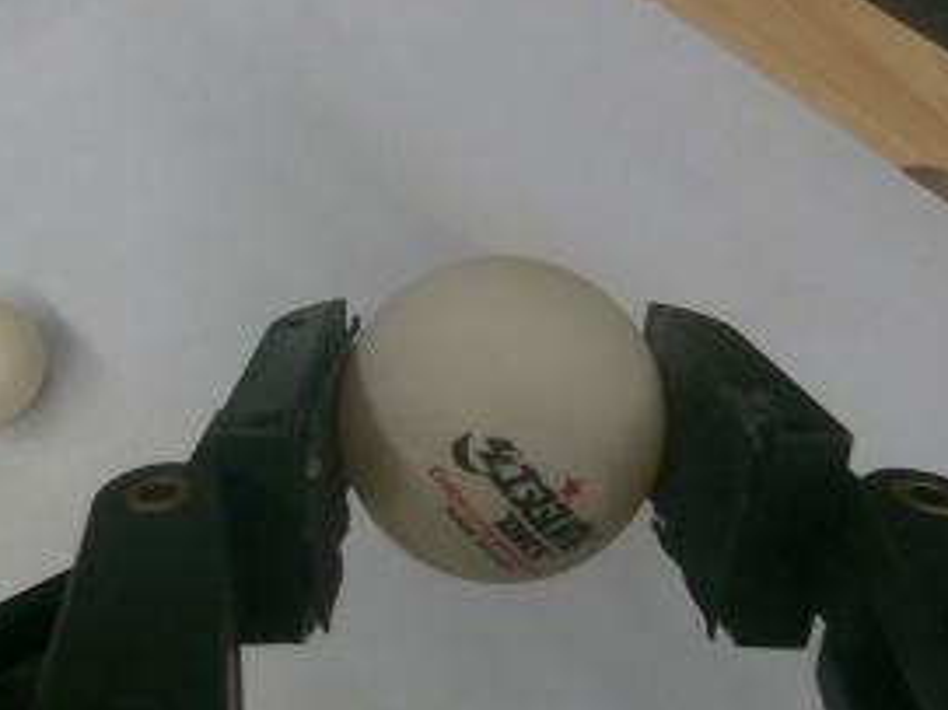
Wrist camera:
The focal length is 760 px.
How wide do my fingers need to spread to hold the white ping-pong ball at 498,393? Measure in centimeters. 3.8
From where this photo was taken, how far away is the white ping-pong ball at 498,393? Measure in centimeters. 8.4
